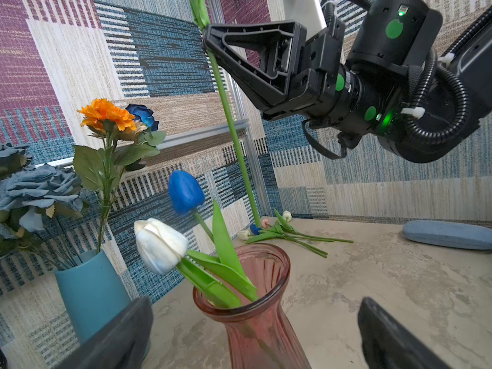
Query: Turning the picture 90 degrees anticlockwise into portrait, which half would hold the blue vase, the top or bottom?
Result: bottom
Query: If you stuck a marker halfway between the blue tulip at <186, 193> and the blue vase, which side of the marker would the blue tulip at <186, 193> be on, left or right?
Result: right
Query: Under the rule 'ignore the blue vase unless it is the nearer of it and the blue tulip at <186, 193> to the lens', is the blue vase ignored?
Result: yes
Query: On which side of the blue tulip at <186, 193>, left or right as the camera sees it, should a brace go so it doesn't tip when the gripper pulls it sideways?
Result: right
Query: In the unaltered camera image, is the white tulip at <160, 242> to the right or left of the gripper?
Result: left
